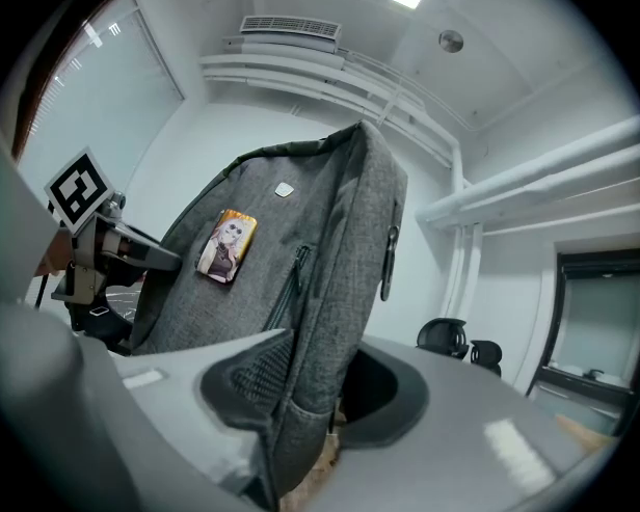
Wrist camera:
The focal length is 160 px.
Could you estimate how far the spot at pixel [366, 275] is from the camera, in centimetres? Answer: 8.2 centimetres from the camera.
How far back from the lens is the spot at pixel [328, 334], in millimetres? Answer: Close to 76 millimetres.
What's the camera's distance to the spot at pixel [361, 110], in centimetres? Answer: Approximately 116.4 centimetres.
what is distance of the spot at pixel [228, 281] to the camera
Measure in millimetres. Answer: 134 millimetres, roughly.
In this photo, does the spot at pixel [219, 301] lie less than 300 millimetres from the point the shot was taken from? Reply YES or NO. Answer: YES
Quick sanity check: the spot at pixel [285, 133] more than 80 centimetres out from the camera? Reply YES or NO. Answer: YES
